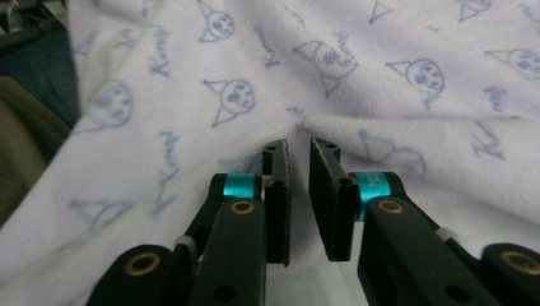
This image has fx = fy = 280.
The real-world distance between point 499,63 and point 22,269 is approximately 21.5 centimetres.
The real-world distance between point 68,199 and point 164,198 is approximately 3.5 centimetres.
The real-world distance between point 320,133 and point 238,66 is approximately 5.9 centimetres.
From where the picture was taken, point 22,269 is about 9.2 centimetres away.
